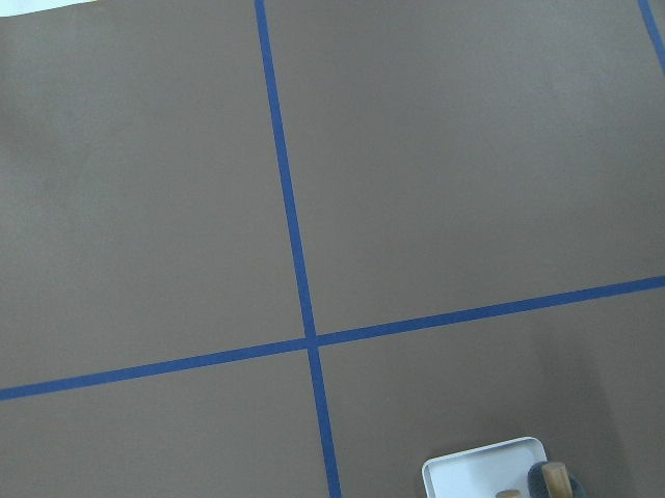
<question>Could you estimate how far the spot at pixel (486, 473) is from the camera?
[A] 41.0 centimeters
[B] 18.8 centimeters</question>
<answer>[A] 41.0 centimeters</answer>
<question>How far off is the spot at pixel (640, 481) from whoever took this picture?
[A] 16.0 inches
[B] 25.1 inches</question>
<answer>[A] 16.0 inches</answer>
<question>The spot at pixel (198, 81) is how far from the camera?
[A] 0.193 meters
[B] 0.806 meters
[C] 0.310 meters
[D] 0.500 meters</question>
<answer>[D] 0.500 meters</answer>
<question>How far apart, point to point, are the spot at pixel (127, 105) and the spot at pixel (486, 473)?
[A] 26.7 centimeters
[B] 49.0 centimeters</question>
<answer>[B] 49.0 centimeters</answer>
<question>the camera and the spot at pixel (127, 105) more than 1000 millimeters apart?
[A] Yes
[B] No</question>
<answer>[B] No</answer>
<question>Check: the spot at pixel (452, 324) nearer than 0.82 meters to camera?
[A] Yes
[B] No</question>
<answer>[A] Yes</answer>
